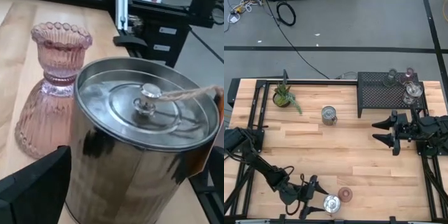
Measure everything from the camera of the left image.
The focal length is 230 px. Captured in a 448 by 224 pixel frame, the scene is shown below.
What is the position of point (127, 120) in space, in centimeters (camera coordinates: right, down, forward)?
(0.7, 0.4, 10.6)

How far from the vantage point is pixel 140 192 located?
0.368 feet

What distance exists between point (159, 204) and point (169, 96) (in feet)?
0.201

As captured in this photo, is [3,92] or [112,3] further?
[112,3]

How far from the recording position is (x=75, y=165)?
12.4 cm

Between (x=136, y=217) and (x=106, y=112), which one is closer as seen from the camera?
(x=106, y=112)

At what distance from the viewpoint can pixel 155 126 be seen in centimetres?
10.6

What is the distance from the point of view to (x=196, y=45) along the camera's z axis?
285.5 cm

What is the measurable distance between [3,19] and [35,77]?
0.578 ft

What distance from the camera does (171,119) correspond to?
0.369ft

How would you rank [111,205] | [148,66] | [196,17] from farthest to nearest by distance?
[196,17], [148,66], [111,205]

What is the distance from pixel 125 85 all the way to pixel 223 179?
6.9 centimetres

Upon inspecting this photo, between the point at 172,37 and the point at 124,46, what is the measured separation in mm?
251

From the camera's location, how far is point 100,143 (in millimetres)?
102

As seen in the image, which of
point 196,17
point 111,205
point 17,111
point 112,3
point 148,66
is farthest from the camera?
point 196,17

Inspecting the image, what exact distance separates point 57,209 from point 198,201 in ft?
0.431

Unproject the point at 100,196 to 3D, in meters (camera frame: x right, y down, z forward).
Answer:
(-0.006, 0.045, 0.120)

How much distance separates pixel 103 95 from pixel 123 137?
3.1 centimetres

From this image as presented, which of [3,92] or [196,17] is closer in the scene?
[3,92]

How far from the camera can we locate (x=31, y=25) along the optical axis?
14.97 inches

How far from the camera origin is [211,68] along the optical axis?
7.925 feet

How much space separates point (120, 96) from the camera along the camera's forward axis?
12.0cm

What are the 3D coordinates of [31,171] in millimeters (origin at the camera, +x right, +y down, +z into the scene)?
(-28, 20, 78)
